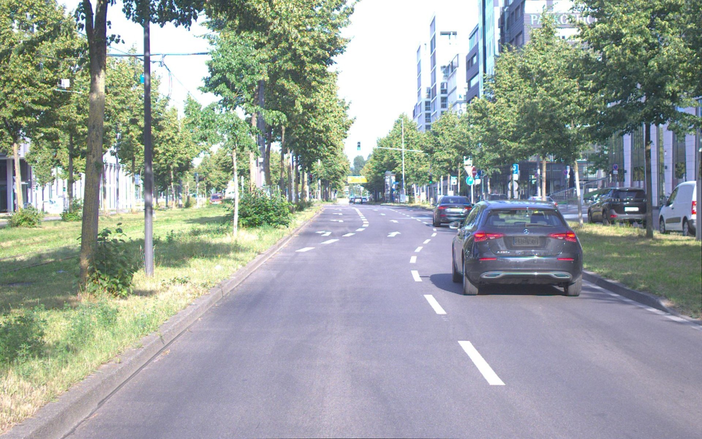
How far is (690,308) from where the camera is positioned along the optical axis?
1644 centimetres

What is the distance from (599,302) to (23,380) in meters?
10.8

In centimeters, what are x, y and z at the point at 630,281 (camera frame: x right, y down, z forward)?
(450, 106, 2004)

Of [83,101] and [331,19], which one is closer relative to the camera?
[331,19]

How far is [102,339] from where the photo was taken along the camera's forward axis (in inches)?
431

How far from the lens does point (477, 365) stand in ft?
37.0

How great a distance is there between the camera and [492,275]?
17800mm

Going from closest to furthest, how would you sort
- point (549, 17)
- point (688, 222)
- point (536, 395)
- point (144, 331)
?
point (536, 395)
point (144, 331)
point (688, 222)
point (549, 17)

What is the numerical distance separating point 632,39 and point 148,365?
26269 mm

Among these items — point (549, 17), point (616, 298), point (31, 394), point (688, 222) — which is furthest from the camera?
point (549, 17)

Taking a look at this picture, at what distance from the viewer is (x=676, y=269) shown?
71.1ft

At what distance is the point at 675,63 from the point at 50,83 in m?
30.0

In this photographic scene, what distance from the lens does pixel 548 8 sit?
55129 millimetres

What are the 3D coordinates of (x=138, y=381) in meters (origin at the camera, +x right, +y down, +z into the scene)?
(-1.69, 1.33, 10.11)

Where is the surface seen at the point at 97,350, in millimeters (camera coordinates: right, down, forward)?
(-2112, 1128, 10538)

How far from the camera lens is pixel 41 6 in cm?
5500

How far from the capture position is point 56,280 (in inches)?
802

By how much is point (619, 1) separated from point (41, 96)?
28.6 m

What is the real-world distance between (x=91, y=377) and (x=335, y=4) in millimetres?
35684

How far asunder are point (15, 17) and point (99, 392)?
48.4m

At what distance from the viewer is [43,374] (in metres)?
9.14

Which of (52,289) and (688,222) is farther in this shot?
(688,222)

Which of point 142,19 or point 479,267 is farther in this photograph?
point 479,267
